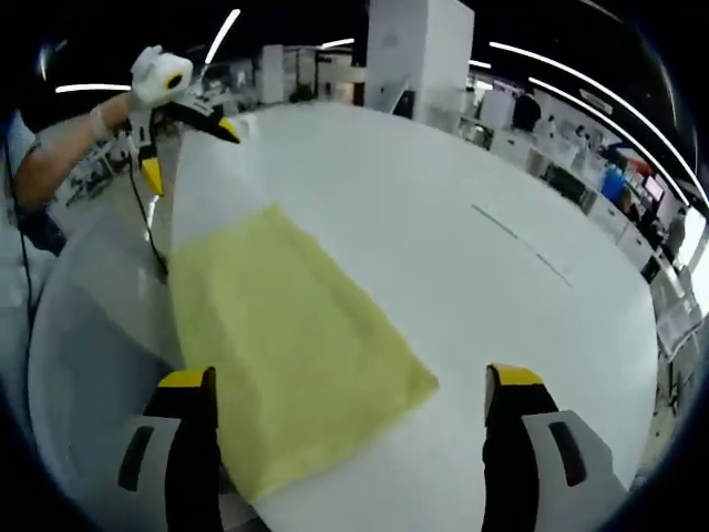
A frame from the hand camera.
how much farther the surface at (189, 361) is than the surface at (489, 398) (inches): 4
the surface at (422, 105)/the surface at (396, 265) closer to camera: surface at (396, 265)
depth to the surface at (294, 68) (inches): 150
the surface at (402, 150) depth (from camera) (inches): 27
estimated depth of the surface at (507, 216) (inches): 17
